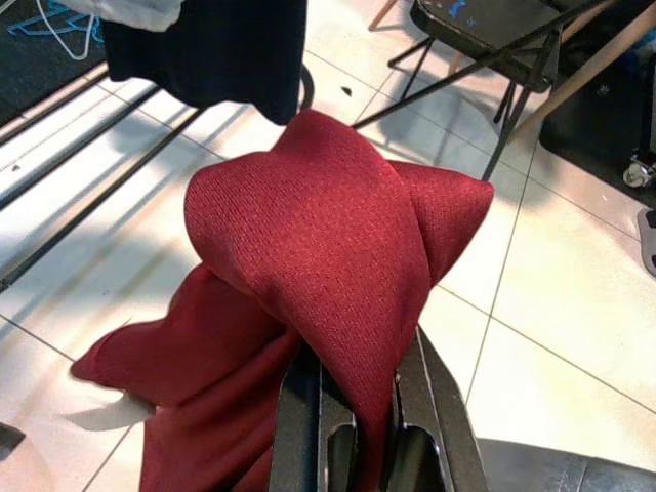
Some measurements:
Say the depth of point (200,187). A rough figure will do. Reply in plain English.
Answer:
The z-distance from the camera to point (200,187) is 3 in.
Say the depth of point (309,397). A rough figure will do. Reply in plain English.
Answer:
The z-distance from the camera to point (309,397) is 3 in.
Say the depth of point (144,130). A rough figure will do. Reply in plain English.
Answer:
The z-distance from the camera to point (144,130) is 40 in.
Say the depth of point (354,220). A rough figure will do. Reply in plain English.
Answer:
The z-distance from the camera to point (354,220) is 3 in.
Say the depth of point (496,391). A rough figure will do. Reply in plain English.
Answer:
The z-distance from the camera to point (496,391) is 35 in.
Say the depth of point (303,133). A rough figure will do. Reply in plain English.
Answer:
The z-distance from the camera to point (303,133) is 4 in.
